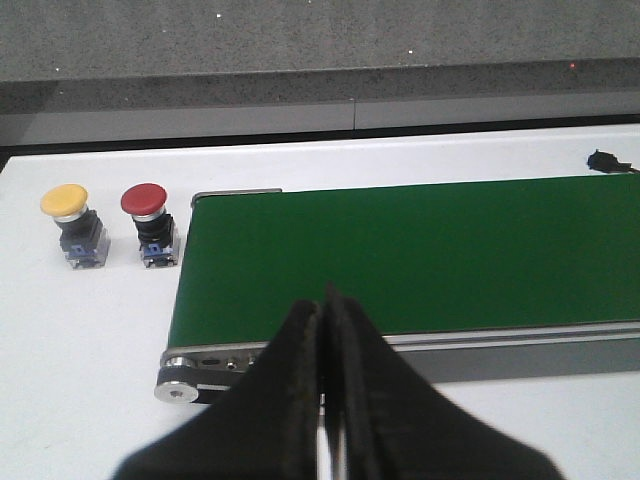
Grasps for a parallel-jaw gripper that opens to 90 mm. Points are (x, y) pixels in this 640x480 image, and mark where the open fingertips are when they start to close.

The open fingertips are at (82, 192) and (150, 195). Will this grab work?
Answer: No

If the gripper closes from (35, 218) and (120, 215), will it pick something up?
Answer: Yes

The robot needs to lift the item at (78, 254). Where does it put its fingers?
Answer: [[41, 236], [109, 208]]

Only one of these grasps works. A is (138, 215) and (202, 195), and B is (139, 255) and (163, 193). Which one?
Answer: B

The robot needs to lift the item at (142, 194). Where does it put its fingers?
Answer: [[118, 233], [185, 211]]

